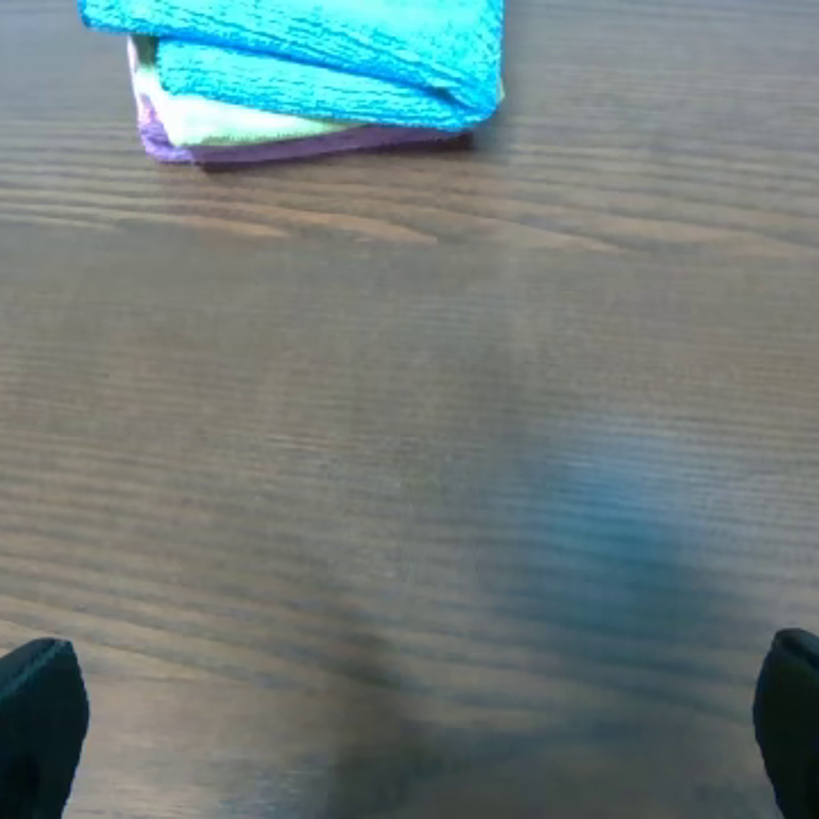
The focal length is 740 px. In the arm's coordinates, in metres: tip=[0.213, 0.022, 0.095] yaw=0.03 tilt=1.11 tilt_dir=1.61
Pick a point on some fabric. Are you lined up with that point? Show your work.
Fabric: at (351, 60)
Spot straight below the gripper: (409, 810)
Error right in the picture: about -0.022 m
Error up in the picture: about 0.244 m
Picture right, in the arm's axes = (cos(yaw), sin(yaw)) = (cos(0.03), sin(0.03)) = (1.000, 0.030)
Picture up, in the arm's axes = (-sin(yaw), cos(yaw)) = (-0.030, 1.000)
Move = error right * picture right + error up * picture up = -0.022 * (1.000, 0.030) + 0.244 * (-0.030, 1.000) = (-0.029, 0.243) m
Target = tip + move = (0.213, 0.022) + (-0.029, 0.243) = (0.184, 0.265) m
Distance to move = sqrt((-0.029)^2 + 0.243^2) = 0.245 m
Lined up (within 0.02 m)? 0.245 >= 0.02, so no
